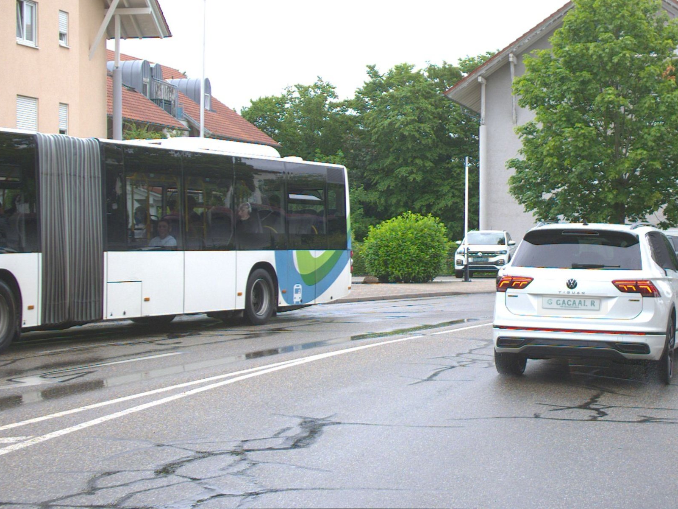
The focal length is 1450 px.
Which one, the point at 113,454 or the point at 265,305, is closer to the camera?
the point at 113,454

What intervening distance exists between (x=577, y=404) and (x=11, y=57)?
2878 centimetres

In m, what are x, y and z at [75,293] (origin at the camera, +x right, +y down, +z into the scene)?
(-3.45, 0.50, 18.97)

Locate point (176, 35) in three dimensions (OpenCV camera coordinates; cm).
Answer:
(-557, -744, 4973)

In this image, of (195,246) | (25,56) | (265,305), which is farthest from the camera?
(25,56)

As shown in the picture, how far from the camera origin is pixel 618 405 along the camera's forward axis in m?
13.5

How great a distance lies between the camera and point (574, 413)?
504 inches

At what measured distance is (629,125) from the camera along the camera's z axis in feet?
162

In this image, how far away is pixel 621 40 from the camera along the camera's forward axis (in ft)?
154

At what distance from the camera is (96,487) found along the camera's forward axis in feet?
28.2

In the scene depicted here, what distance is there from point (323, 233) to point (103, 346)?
6957 mm

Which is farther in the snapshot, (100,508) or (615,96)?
(615,96)

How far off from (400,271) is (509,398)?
82.5 feet

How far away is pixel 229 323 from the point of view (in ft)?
80.8

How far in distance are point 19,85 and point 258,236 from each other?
18971 millimetres

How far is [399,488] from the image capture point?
8798mm

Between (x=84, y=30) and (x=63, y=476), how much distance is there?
1447 inches

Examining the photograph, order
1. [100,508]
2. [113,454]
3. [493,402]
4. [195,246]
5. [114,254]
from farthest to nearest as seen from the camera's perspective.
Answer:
[195,246]
[114,254]
[493,402]
[113,454]
[100,508]

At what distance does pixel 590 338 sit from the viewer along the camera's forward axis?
1396 cm

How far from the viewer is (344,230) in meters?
25.8

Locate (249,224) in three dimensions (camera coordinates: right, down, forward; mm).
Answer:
(-1466, -485, 23704)

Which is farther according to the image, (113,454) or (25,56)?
(25,56)

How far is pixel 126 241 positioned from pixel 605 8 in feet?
107
